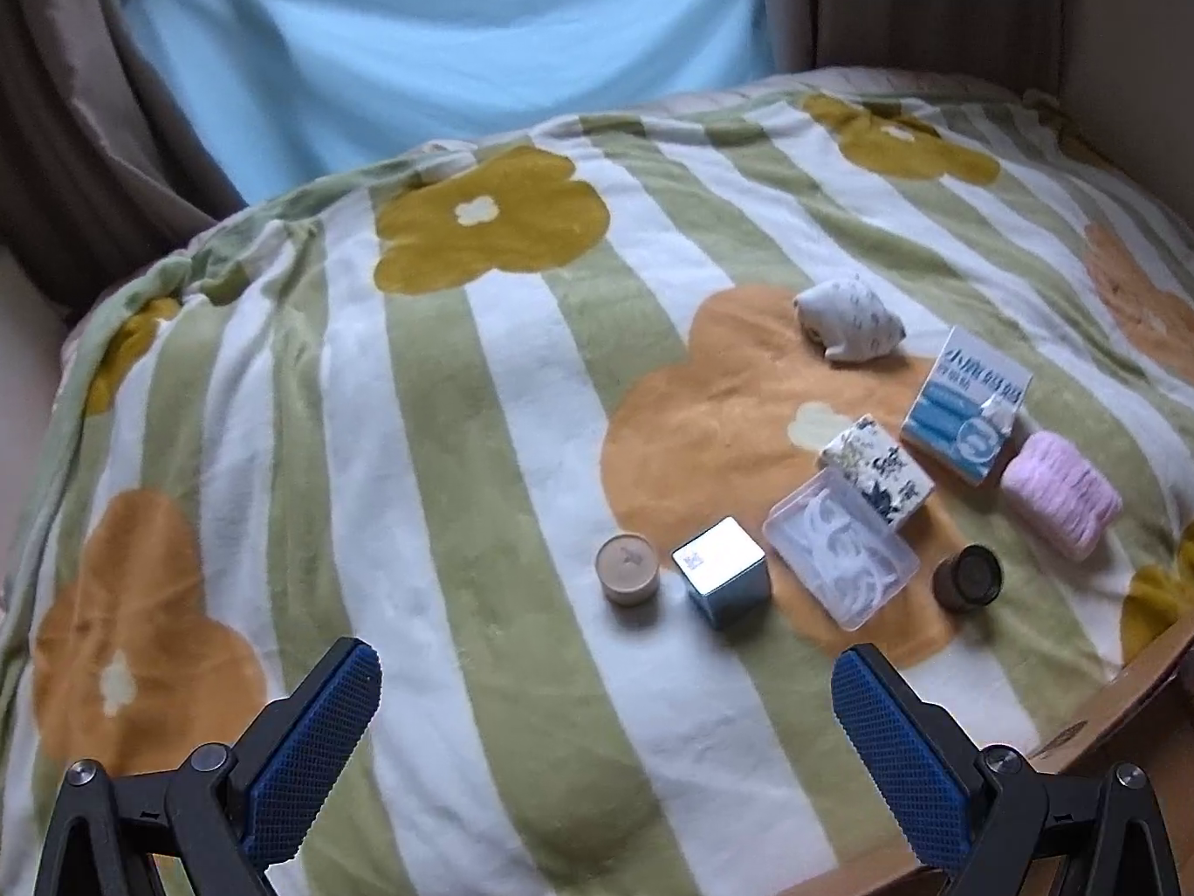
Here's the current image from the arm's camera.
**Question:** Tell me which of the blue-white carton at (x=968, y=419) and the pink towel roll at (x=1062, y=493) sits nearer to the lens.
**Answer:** pink towel roll

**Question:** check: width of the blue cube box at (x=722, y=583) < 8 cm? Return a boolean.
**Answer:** true

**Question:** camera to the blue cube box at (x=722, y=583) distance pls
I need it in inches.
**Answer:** 10.1

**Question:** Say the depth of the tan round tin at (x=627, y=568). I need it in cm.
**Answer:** 28.5

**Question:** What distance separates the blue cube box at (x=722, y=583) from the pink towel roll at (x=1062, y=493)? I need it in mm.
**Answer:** 225

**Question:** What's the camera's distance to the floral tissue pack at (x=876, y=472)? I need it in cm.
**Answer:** 28.1

